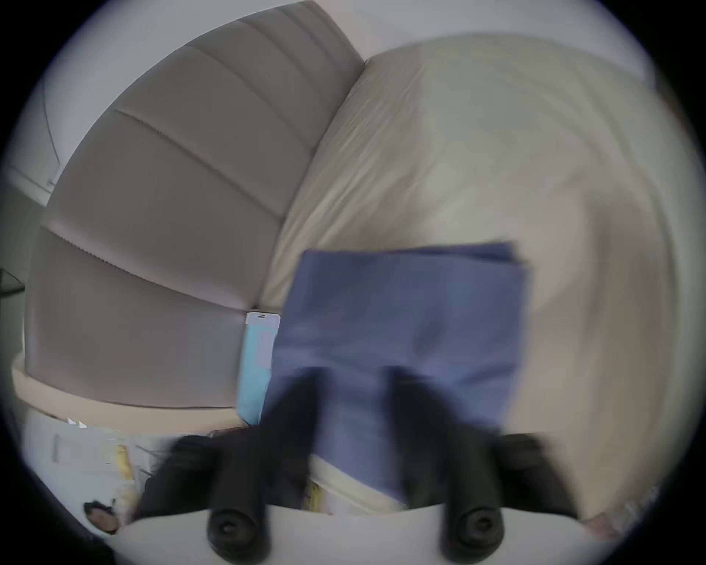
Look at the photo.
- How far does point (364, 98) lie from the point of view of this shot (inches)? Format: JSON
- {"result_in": 14.1}
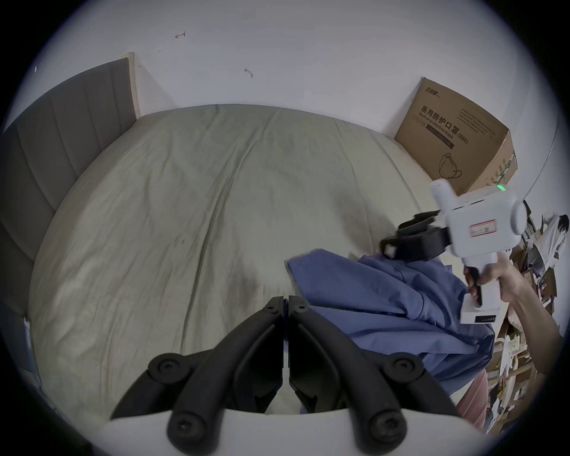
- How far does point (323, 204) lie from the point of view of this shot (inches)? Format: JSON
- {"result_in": 12.0}
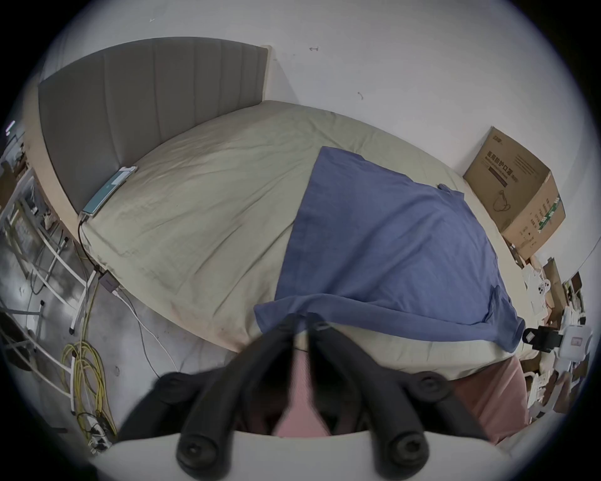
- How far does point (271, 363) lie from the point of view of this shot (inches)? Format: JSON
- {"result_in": 2.4}
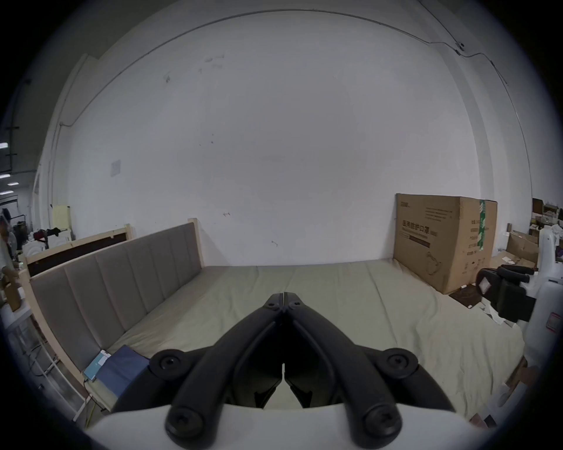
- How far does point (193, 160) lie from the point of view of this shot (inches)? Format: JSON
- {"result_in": 43.4}
